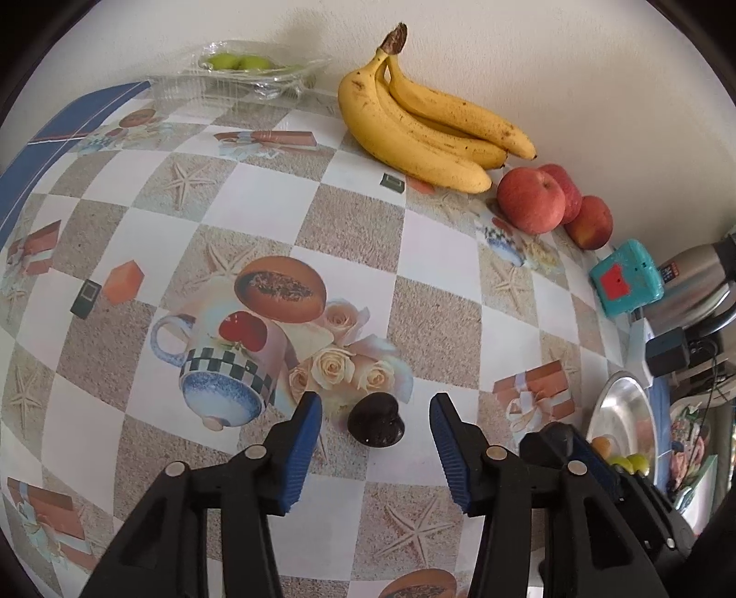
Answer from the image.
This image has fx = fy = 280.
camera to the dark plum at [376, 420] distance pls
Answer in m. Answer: 0.124
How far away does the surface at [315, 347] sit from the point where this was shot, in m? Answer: 0.147
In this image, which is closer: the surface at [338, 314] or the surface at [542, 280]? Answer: surface at [338, 314]
